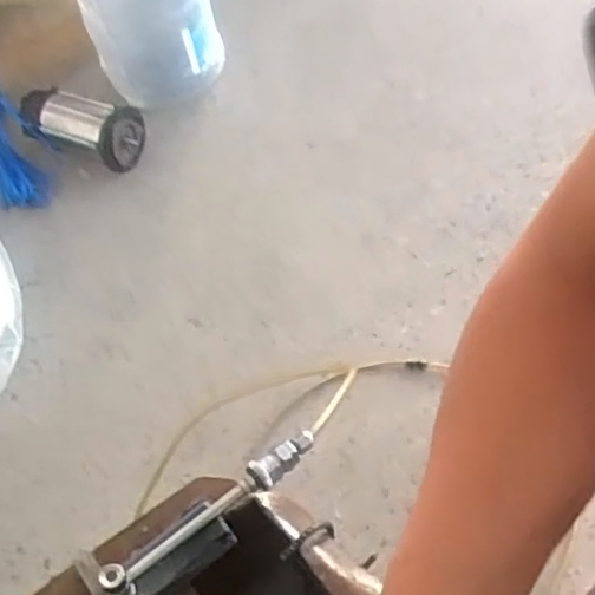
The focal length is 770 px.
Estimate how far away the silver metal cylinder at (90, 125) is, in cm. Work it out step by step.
Opposite edges: (25, 95), (144, 149)
Actual size: about 29.5 cm
Apparent size = sqrt((144 - 25)^2 + (149 - 95)^2) = 131 px
Depth = focal length * actual size / apparent size = 770 * 29.5 / 131 = 173.4 cm
